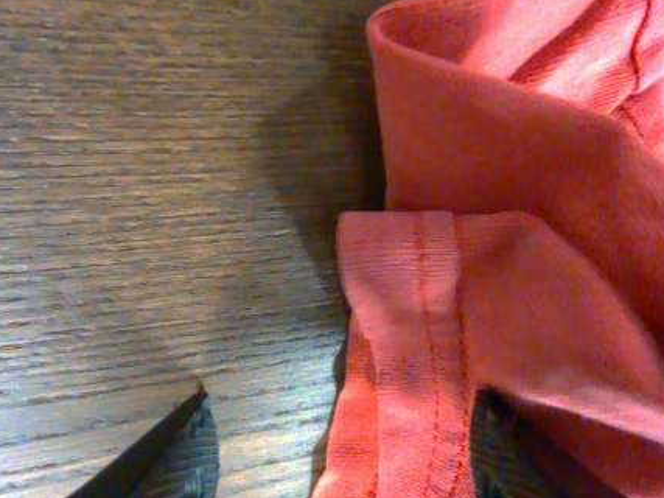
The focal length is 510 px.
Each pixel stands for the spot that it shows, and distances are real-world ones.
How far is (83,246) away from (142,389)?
0.03 meters

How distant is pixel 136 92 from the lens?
7.8 centimetres

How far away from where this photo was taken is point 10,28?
0.07 meters

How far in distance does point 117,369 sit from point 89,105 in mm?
46

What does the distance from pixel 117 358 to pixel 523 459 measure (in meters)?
0.07

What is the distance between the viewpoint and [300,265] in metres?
0.09

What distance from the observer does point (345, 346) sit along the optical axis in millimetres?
102

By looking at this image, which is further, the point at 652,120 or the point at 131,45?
the point at 652,120

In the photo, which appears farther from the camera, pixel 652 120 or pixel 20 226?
pixel 652 120

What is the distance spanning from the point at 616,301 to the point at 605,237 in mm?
11

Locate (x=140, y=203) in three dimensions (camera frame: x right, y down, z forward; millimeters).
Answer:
(-31, -8, 84)

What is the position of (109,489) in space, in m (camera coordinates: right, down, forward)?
(-0.027, 0.029, 0.062)

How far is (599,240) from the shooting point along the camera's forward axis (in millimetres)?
82

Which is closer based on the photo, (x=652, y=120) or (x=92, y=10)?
(x=92, y=10)

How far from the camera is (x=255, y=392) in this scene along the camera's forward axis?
10.0 centimetres

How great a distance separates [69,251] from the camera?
0.273 ft

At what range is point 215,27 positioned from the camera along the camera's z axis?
0.257ft

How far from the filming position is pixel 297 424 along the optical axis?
0.344 ft

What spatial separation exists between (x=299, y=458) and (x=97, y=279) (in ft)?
0.18

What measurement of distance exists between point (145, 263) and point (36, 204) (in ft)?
0.06

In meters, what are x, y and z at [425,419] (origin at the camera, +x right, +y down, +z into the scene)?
(0.018, 0.033, 0.098)
